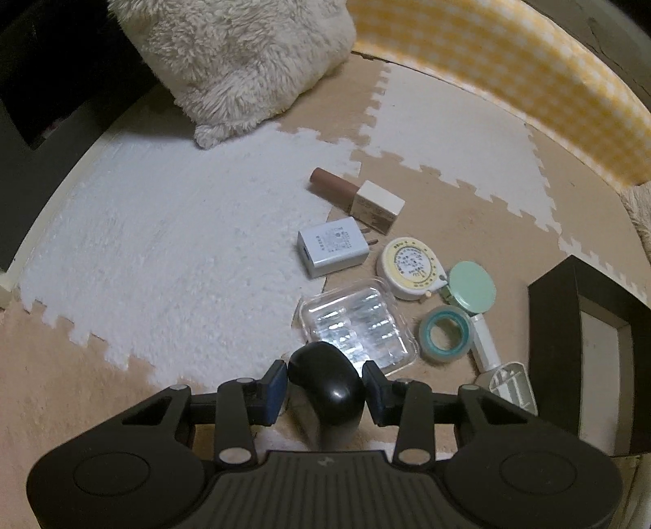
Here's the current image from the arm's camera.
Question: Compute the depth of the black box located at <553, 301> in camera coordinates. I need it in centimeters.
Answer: 21.7 centimeters.

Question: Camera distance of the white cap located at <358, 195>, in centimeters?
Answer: 24.1 centimeters.

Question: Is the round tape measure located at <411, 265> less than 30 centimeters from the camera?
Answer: Yes.

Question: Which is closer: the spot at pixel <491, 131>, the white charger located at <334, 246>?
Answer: The white charger located at <334, 246>.

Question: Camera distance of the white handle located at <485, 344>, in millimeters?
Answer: 215 millimeters.

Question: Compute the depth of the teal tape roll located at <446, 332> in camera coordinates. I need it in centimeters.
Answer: 23.4 centimeters.

